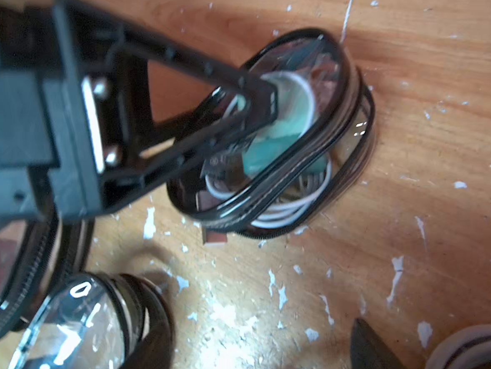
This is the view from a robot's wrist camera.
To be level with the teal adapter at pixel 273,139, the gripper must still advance 63mm.
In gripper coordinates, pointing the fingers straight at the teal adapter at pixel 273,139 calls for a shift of 5mm to the right and 43mm up.
